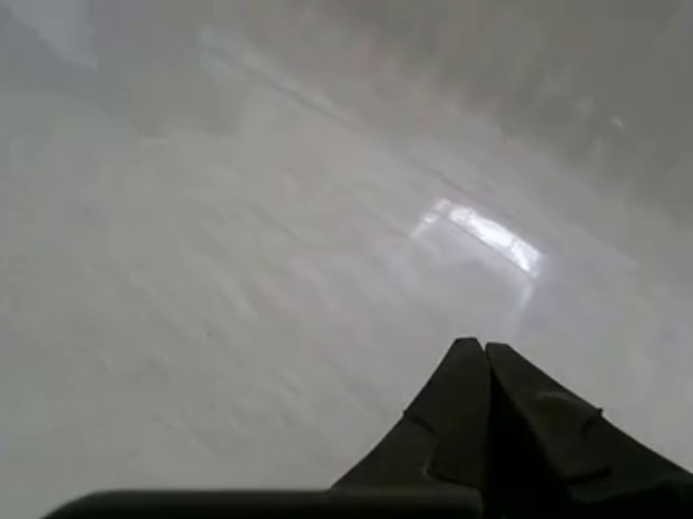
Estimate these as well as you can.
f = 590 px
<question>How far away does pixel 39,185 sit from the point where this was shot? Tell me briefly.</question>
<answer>Looks like 27.5 cm.</answer>
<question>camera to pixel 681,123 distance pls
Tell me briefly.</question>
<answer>Somewhere near 22.4 cm.</answer>
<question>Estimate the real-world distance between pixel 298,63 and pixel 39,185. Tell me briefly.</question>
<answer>Estimated: 12.5 cm.</answer>
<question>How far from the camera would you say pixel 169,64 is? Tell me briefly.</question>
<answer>About 27.6 cm.</answer>
